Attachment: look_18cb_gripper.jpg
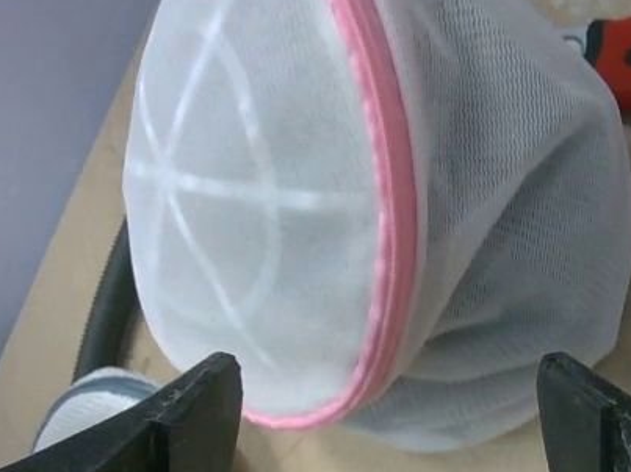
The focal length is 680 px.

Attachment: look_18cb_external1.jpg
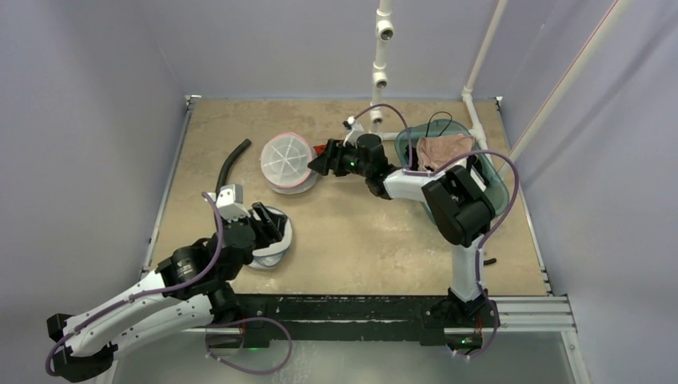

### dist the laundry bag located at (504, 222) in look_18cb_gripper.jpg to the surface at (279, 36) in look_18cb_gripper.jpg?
6.7 cm

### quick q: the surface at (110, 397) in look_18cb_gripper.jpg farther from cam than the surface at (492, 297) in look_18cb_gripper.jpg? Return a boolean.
true

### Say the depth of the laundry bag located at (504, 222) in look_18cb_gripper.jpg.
16.2 cm

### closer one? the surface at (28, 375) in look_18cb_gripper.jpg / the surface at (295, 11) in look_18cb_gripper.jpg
the surface at (295, 11) in look_18cb_gripper.jpg

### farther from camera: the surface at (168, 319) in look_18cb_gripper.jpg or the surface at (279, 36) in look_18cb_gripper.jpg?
the surface at (168, 319) in look_18cb_gripper.jpg

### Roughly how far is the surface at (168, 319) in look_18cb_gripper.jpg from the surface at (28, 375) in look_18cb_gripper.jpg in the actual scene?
38.5 cm

